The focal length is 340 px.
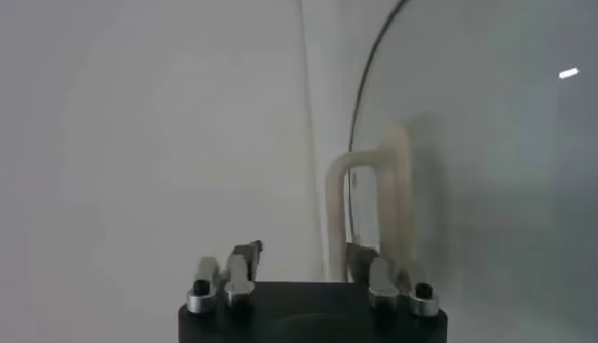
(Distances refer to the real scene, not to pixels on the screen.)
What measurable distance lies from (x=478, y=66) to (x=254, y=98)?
366 millimetres

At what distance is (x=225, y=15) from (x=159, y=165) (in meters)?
0.242

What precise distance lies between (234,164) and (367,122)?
0.241 metres

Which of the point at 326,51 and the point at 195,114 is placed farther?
the point at 195,114

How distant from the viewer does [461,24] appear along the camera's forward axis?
0.182 meters

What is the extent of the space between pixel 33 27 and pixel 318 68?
0.402m

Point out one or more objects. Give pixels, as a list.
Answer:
- handle [398, 198]

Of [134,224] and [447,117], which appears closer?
[447,117]

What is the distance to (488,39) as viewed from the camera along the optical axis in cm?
16.5

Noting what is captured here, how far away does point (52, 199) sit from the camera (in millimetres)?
452

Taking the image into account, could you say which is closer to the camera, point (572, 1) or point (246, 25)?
point (572, 1)

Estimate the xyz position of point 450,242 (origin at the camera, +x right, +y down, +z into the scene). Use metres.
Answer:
(0.090, 0.043, 0.204)

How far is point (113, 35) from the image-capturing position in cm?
47.4

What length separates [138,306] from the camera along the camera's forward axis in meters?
0.461

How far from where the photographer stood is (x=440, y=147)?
207 millimetres

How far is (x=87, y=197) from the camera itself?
45.9 cm

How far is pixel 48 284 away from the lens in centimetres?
44.6

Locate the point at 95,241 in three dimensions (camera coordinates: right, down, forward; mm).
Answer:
(-282, 97, 458)
